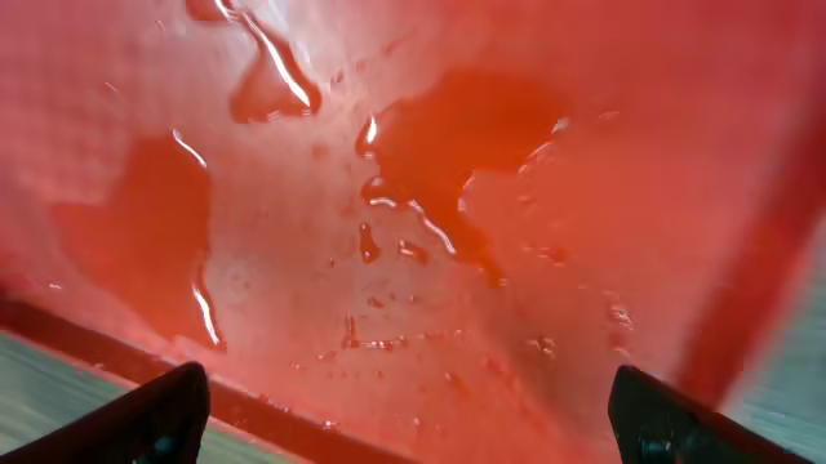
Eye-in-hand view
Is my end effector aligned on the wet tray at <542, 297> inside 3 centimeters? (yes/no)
no
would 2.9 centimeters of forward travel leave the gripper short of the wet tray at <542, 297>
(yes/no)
yes
